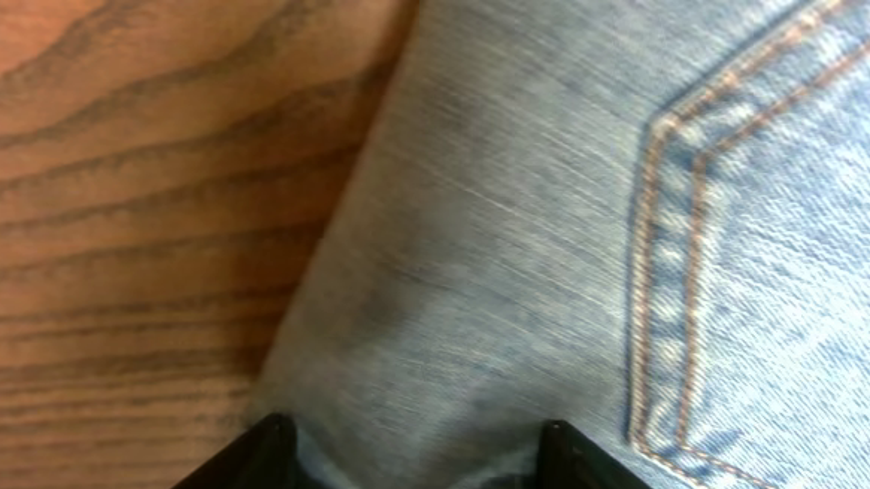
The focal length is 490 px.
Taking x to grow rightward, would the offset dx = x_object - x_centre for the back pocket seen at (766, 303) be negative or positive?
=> positive
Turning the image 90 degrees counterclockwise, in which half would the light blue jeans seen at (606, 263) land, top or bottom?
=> top
